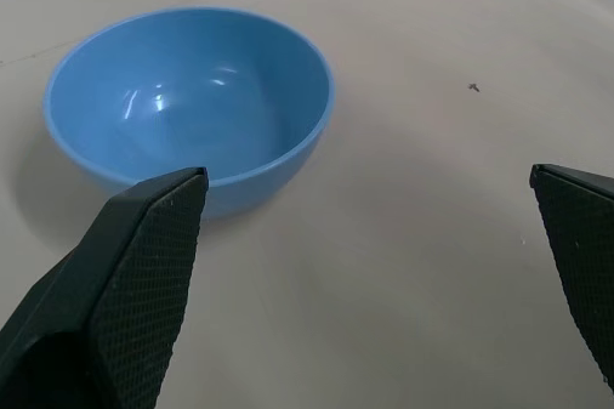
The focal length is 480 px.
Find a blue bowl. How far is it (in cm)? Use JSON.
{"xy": [222, 90], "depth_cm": 27.8}
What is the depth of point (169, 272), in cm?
7.9
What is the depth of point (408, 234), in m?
0.23
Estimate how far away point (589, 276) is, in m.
0.08
